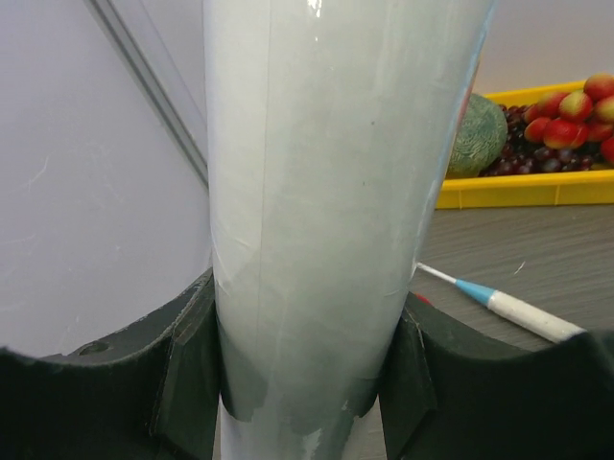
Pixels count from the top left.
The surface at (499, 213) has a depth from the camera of 54.8 centimeters.
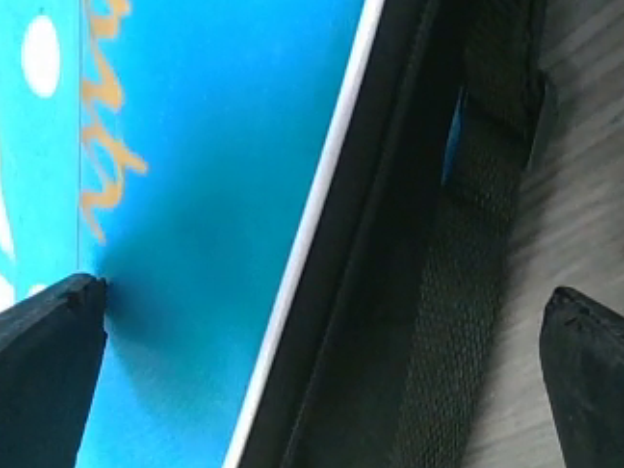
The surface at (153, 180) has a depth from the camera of 14.5 centimeters.
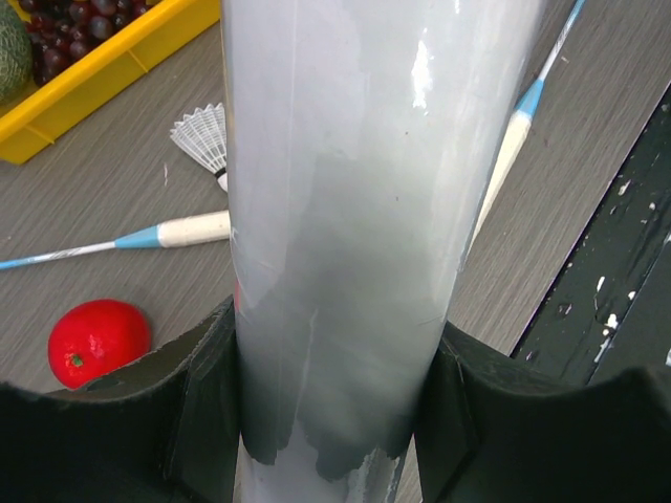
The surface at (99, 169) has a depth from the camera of 42.7 centimeters.
